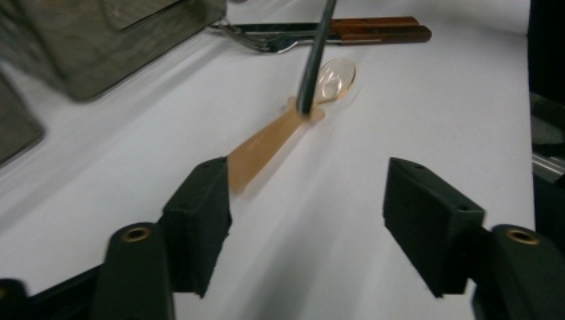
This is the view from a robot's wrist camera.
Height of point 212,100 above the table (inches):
0
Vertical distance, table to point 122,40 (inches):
1
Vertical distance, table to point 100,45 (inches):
1
